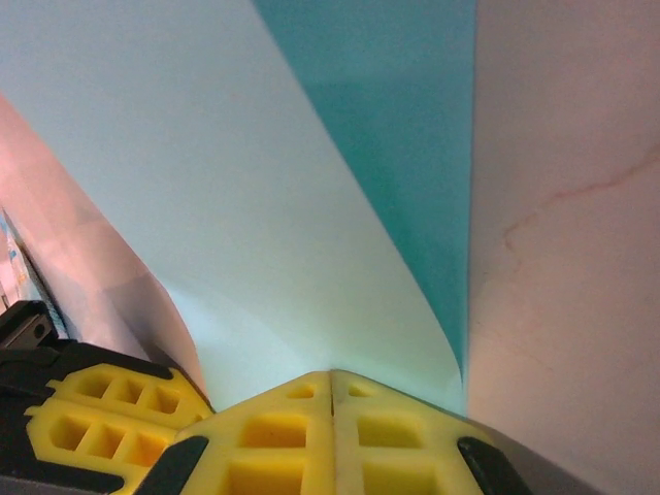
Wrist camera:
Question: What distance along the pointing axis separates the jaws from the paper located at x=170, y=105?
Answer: 3.7 centimeters from the fingertips.

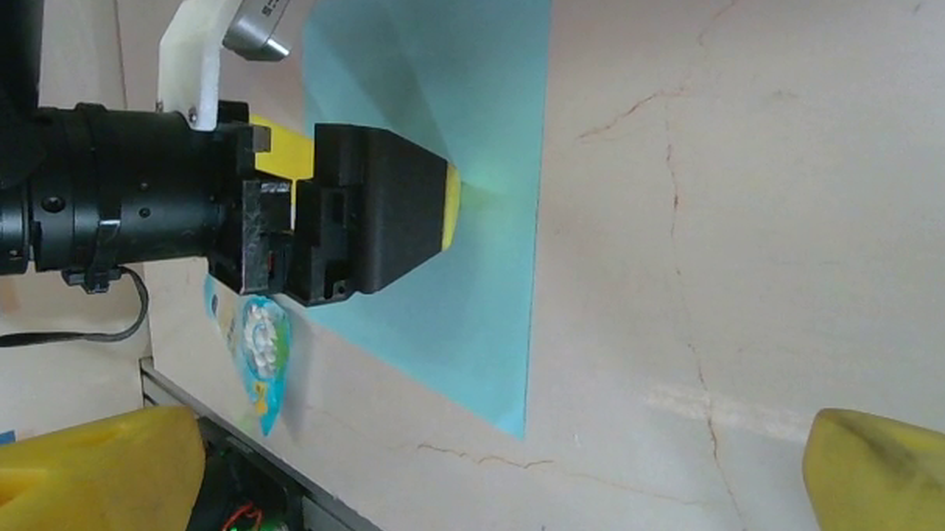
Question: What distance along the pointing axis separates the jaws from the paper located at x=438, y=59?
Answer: 21.0 centimeters from the fingertips.

